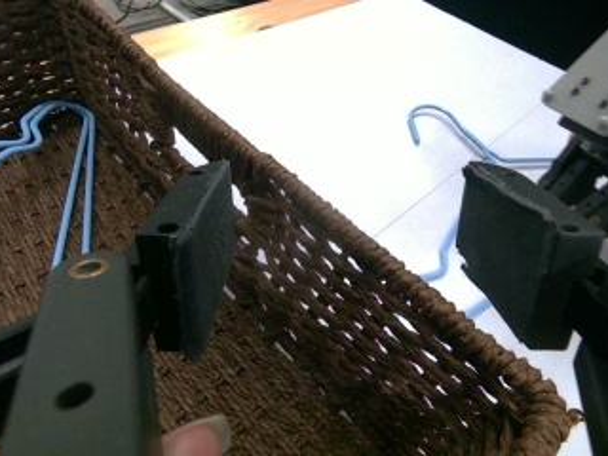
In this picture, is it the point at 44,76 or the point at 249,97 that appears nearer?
the point at 44,76

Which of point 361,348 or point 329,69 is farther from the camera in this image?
point 329,69

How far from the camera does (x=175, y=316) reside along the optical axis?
0.083m

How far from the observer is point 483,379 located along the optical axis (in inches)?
5.41

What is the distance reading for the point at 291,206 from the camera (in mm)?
180

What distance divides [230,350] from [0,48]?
10.32 inches

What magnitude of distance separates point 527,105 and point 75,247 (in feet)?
1.564

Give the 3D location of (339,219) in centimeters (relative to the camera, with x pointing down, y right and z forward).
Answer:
(-0.3, 1.4, 16.4)

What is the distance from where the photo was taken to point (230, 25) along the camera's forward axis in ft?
1.788

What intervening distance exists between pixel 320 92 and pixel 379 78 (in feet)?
0.263

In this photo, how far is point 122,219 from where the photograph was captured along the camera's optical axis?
0.290 meters

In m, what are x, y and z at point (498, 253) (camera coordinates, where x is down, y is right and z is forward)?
(0.006, 0.046, 0.095)

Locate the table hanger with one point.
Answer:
[470,137]

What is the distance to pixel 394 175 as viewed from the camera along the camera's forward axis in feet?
1.185

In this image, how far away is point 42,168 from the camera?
311mm

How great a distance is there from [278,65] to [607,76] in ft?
1.058

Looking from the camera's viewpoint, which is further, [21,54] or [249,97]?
[249,97]

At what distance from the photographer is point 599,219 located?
0.252 metres
